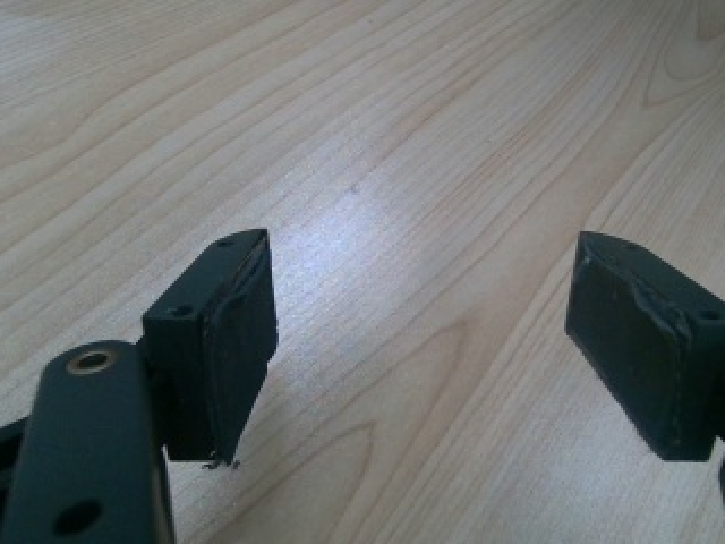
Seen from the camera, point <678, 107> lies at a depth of 20 centimetres.
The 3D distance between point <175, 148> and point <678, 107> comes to 20 centimetres.
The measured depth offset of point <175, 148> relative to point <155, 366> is 8 centimetres.
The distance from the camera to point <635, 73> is 21 centimetres.
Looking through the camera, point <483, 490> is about 12 centimetres away.
